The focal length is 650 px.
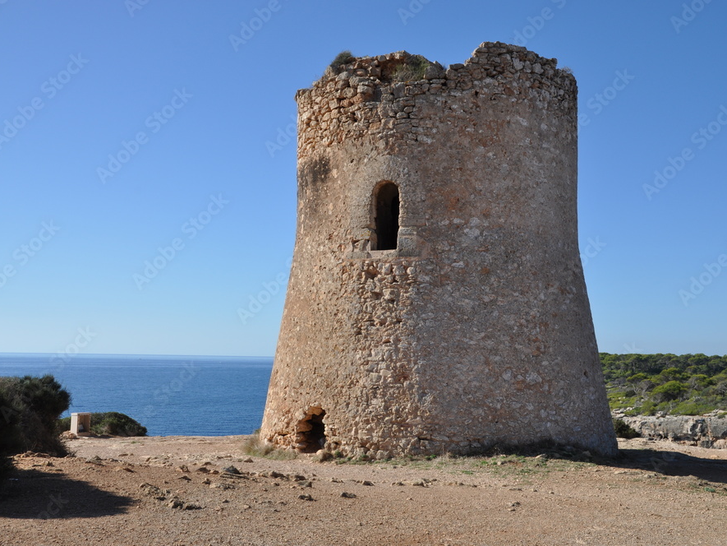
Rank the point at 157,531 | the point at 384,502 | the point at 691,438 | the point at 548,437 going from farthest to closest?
the point at 691,438 → the point at 548,437 → the point at 384,502 → the point at 157,531

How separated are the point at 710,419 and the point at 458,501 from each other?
1094 centimetres

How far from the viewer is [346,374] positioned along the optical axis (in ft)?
32.1

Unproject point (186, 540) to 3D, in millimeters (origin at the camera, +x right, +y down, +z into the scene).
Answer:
(-1353, 2039, 4936)

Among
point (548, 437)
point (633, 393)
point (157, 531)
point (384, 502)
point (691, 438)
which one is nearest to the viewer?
point (157, 531)

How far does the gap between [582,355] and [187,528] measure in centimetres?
709

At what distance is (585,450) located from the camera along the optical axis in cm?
970

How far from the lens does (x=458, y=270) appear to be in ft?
32.1

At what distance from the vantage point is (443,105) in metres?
10.1

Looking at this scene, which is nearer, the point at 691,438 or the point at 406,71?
the point at 406,71

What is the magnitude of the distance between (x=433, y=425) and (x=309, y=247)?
3639 millimetres

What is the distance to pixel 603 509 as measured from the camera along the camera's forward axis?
654 cm

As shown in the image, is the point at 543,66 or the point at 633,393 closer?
the point at 543,66

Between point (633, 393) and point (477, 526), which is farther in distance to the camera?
point (633, 393)

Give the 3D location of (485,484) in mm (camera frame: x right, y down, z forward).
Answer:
(1441, 2505, 7682)

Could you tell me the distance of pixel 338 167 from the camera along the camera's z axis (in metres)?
10.7

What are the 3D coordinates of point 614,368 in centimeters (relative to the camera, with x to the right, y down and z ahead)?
(1488, 568, 3854)

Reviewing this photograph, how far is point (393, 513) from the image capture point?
6103 mm

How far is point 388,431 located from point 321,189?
414cm

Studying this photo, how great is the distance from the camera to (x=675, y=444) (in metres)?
14.1

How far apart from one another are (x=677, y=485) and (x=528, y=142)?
5.40m

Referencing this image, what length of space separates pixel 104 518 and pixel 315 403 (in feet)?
15.9

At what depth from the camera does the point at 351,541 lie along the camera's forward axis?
5183 millimetres
